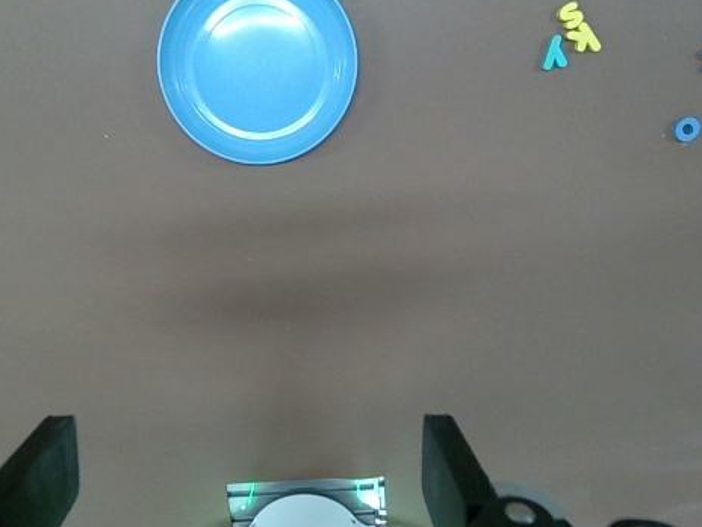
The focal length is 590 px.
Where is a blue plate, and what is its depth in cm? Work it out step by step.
Position in the image: (256, 52)
Opposite edges: (158, 62), (356, 62)
Span in the image = 356 - 158 = 198 px
Actual span ~ 19.6 cm
Distance = focal length * actual span / span in the image = 590 * 19.6 / 198 = 58.4 cm
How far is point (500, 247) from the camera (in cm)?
64.0
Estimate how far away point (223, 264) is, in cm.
65.1
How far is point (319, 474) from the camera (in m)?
0.71
